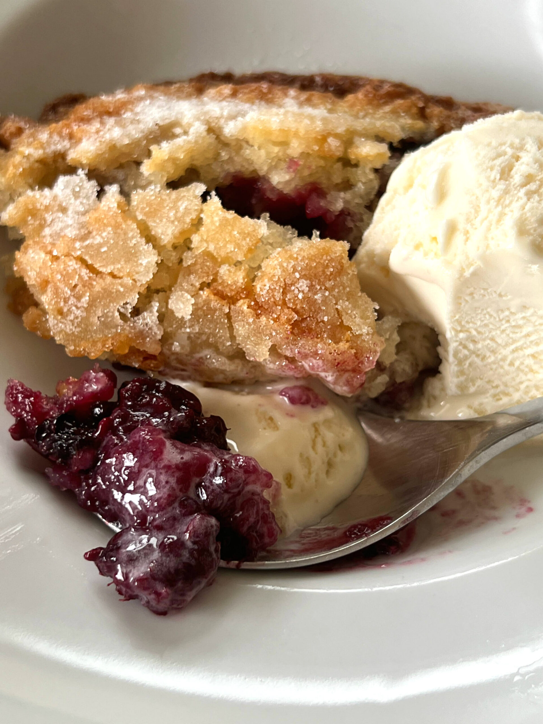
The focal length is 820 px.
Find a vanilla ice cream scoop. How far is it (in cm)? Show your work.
Position in the image: (294, 445)
Opposite edges: (176, 381), (350, 492)
Size in pixels = √((350 − 176)² + (492 − 381)²) = 206 px
Physical size ≈ 3.6 cm
Depth = focal length × physical size ÷ size in pixels = 820 × 3.6 ÷ 206 = 14.3 cm
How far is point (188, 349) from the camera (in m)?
0.144
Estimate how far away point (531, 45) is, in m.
0.190
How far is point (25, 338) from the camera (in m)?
0.149
